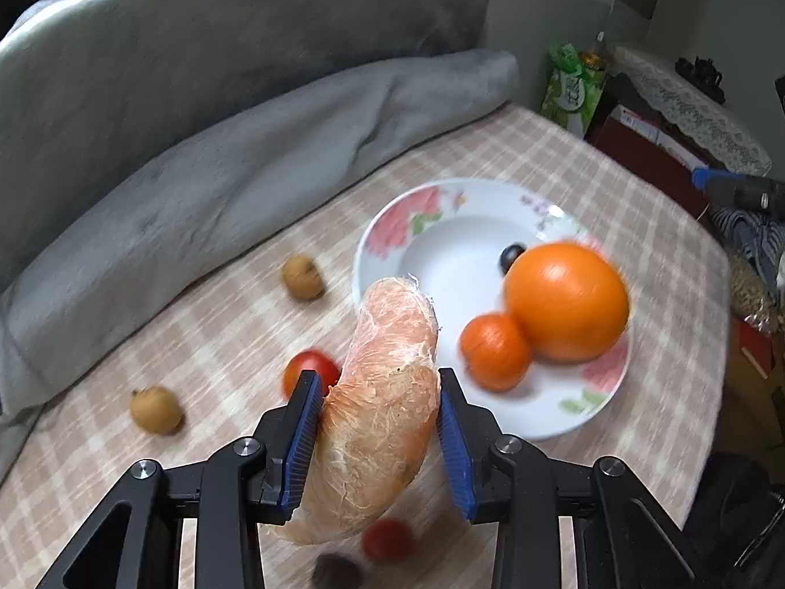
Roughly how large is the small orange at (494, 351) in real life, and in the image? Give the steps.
Physical size ≈ 3.2 cm
Opposite edges: (467, 369), (522, 335)
Size in pixels = √((522 − 467)² + (369 − 335)²) = 65 px
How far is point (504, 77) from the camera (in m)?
0.347
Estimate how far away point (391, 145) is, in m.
0.296
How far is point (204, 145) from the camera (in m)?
0.199
